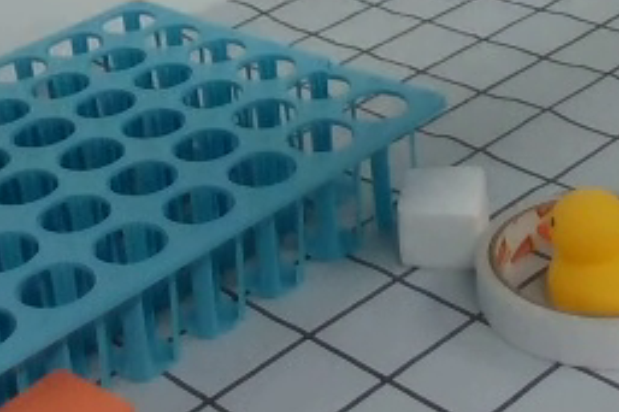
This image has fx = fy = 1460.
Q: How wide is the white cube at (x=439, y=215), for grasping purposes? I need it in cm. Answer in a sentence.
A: For the white cube at (x=439, y=215), the width is 3.4 centimeters.
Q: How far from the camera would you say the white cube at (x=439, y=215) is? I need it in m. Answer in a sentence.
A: The white cube at (x=439, y=215) is at a depth of 0.564 meters.
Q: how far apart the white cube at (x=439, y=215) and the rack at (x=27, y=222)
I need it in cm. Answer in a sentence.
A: The direct distance between the white cube at (x=439, y=215) and the rack at (x=27, y=222) works out to 15.5 centimeters.
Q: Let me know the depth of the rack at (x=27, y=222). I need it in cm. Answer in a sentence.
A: In this image, the depth of the rack at (x=27, y=222) is roughly 53.4 centimeters.
